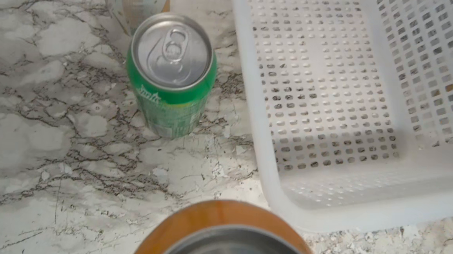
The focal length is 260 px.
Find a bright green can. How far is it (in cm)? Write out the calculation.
Position in the image: (170, 54)
Opposite edges: (132, 87), (215, 60)
Span in the image = √((215 - 132)² + (87 - 60)²) = 87 px
Real span ≈ 5.9 cm
Depth = focal length × real span / span in the image = 260 × 5.9 / 87 = 17.6 cm
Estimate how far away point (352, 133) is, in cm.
31.4
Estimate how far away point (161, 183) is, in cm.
26.3
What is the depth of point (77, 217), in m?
0.242
